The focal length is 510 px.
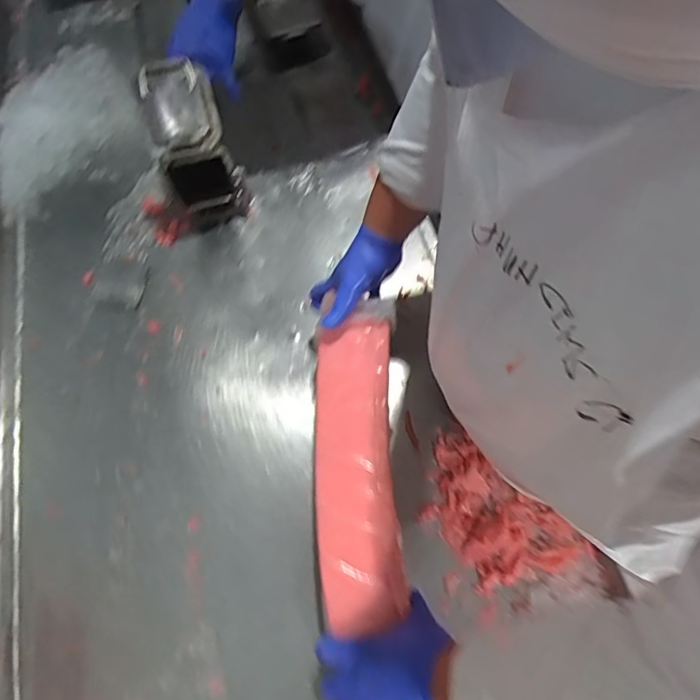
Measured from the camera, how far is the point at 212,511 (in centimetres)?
64.6

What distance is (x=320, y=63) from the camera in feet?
3.28

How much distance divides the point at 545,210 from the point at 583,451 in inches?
5.65

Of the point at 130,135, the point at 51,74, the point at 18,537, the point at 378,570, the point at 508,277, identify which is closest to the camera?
the point at 508,277

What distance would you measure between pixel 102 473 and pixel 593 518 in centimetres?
60.2

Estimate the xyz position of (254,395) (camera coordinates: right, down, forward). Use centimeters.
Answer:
(-13.3, 6.4, 71.3)

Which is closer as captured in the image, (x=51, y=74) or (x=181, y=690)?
(x=181, y=690)

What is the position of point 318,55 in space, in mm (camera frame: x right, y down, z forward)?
(-64, -591, 1020)

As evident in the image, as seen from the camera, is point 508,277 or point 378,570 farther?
point 378,570

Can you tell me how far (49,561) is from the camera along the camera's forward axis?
63.4 centimetres

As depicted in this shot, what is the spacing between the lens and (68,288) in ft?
2.55

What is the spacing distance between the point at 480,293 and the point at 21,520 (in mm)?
667

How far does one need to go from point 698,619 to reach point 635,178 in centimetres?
21.6

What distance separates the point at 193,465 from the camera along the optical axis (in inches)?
26.47

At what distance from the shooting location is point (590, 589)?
56.3cm

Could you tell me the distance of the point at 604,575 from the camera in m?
0.57

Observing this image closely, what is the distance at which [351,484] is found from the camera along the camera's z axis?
562mm

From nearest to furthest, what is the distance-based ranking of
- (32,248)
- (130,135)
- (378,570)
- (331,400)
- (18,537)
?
(378,570)
(331,400)
(18,537)
(32,248)
(130,135)

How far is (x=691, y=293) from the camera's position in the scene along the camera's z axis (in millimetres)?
194

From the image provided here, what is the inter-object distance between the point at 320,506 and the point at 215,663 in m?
0.22

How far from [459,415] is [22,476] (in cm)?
59.6

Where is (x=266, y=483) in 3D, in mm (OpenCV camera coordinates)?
(-109, 174, 662)

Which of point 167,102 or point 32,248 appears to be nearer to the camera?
point 167,102
